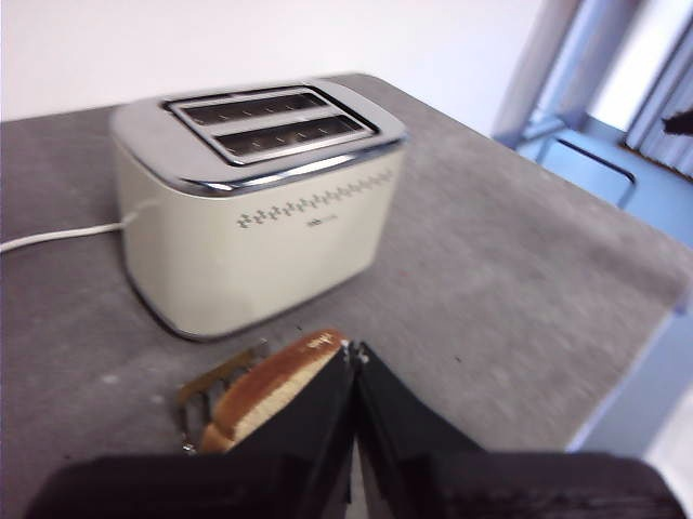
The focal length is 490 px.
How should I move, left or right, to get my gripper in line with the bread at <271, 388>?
Left.
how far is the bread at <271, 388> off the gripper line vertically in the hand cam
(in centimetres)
9.3 centimetres down.
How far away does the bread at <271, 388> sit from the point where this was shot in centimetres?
Around 27.7 centimetres.
